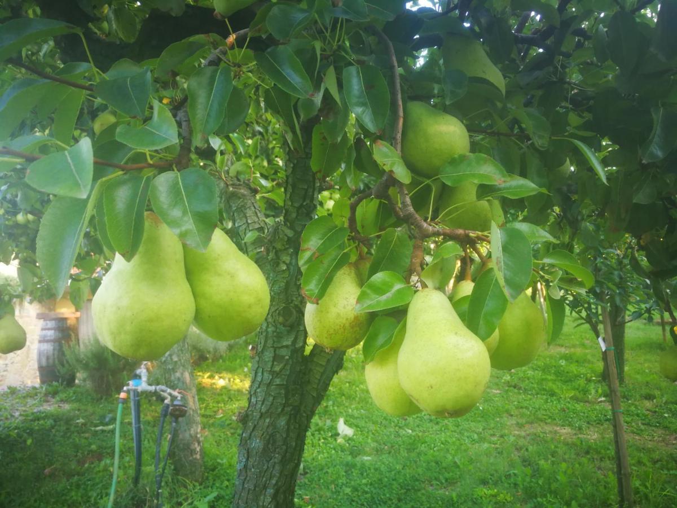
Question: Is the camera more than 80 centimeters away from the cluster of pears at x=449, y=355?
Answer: No.

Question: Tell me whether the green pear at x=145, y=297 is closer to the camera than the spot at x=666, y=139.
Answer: Yes.

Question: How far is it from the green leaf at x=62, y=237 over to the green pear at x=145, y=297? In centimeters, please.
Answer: Around 7.9 centimeters.

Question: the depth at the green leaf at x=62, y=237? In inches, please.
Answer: About 21.1 inches.

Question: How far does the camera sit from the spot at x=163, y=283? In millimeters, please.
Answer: Roughly 578 millimeters.

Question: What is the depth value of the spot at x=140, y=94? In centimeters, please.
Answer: The camera is 58.1 centimeters from the spot at x=140, y=94.

